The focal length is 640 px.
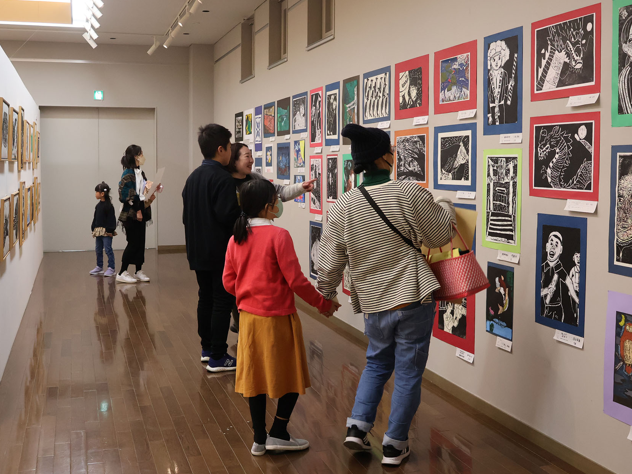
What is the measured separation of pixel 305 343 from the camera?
588 centimetres

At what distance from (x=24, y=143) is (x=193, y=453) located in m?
4.91

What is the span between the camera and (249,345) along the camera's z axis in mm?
3212

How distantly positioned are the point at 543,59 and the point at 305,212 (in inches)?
167

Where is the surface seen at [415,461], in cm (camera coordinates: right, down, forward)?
(52, 116, 335)

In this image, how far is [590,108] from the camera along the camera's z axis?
3.10 meters

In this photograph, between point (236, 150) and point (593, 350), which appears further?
point (236, 150)

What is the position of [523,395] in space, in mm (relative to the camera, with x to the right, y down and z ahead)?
(1173, 892, 3664)

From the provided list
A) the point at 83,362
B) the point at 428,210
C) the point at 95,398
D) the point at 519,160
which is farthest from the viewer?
the point at 83,362

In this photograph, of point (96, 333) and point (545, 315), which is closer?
point (545, 315)

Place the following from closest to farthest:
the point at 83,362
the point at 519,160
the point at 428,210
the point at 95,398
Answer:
the point at 428,210 < the point at 519,160 < the point at 95,398 < the point at 83,362

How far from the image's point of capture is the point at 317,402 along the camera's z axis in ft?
14.0

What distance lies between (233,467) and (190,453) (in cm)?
31

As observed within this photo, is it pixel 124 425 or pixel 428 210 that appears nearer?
pixel 428 210

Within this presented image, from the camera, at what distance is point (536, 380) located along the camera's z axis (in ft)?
11.7

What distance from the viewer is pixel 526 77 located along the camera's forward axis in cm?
355

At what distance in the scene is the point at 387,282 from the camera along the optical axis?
311cm

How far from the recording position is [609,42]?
2999mm

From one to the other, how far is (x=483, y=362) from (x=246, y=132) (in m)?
6.49

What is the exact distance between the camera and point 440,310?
15.0 ft

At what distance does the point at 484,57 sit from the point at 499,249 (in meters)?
1.19

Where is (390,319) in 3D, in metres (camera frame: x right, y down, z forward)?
(0.36, 0.40, 3.13)

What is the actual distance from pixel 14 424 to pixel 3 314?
4.36ft
